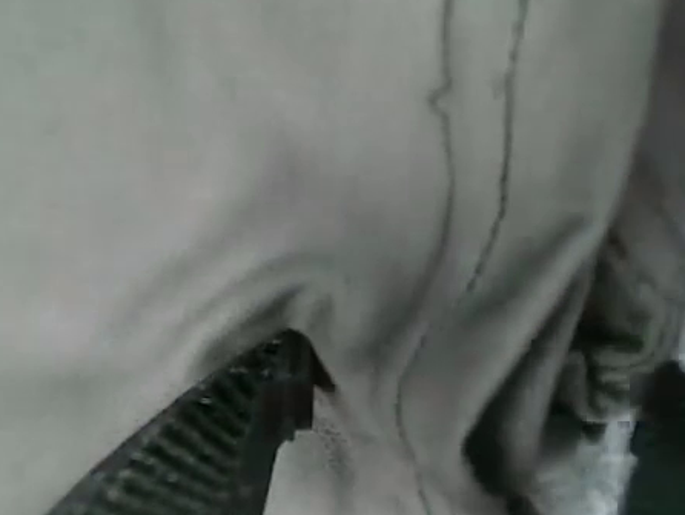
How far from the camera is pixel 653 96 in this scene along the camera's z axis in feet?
0.318

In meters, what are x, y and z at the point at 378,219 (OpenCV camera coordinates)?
(0.006, -0.006, 0.115)

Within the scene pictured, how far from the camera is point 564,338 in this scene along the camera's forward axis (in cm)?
11.6

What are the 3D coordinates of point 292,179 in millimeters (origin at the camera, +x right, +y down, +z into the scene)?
(-8, -13, 116)

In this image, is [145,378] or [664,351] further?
[145,378]

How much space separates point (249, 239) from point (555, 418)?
6.4 cm

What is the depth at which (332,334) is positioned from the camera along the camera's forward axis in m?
0.128

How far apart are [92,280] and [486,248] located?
0.236 ft

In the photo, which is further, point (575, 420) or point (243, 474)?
point (575, 420)

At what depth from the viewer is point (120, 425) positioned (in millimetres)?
145

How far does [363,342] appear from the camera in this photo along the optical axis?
127 mm

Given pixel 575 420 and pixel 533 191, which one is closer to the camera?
pixel 533 191

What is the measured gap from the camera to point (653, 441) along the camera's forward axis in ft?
0.326

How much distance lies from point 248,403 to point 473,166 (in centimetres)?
5.1

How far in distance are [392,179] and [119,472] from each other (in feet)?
0.192

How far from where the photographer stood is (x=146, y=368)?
5.41 inches

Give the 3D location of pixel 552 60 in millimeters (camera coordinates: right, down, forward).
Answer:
(29, -27, 95)

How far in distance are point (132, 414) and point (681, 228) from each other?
0.108 meters

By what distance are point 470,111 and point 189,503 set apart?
67 mm

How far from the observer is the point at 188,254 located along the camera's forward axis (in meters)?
0.125

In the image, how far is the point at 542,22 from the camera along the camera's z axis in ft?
0.306
